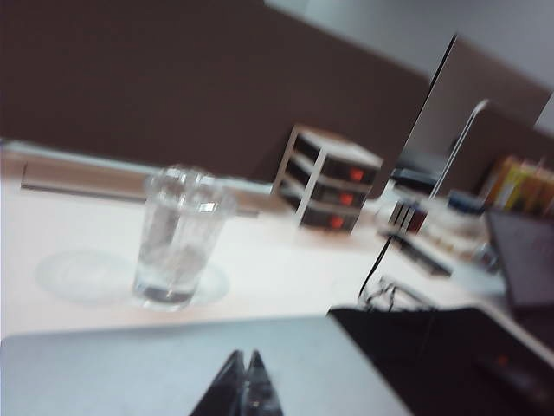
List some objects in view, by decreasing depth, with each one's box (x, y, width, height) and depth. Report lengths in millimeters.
1. black computer monitor: [399, 36, 152, 143]; 1292 mm
2. black computer monitor: [431, 101, 123, 96]; 1091 mm
3. dark laptop: [486, 211, 68, 138]; 779 mm
4. small drawer organizer: [273, 125, 109, 107]; 714 mm
5. black mat: [330, 309, 224, 107]; 490 mm
6. silver laptop: [0, 317, 409, 99]; 379 mm
7. clear glass cup: [133, 166, 102, 144]; 359 mm

